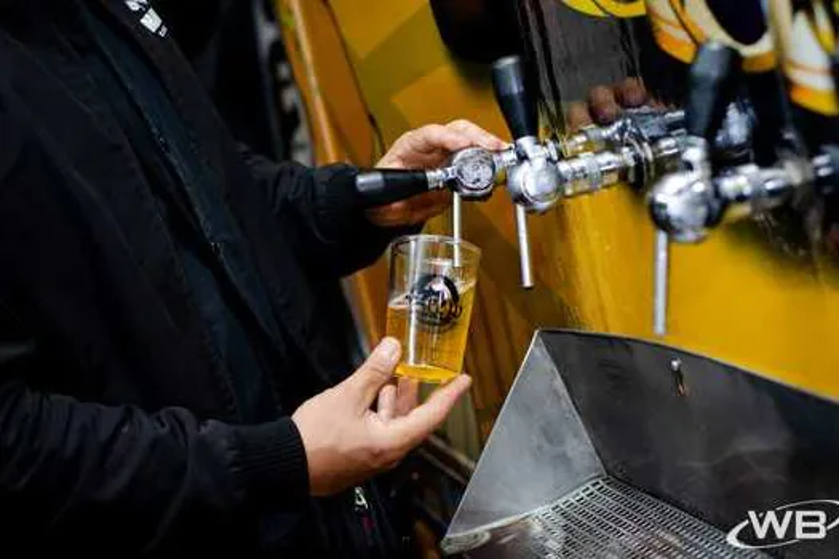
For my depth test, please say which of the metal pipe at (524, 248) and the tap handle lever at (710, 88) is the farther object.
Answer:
metal pipe
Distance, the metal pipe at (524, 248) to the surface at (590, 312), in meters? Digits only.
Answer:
0.25
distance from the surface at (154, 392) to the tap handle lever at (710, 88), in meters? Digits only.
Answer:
0.71
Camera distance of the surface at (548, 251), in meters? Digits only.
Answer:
1.93
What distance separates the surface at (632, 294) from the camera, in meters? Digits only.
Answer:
1.79
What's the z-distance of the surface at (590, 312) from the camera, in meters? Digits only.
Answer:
1.88
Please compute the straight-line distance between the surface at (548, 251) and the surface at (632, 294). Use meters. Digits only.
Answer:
0.17
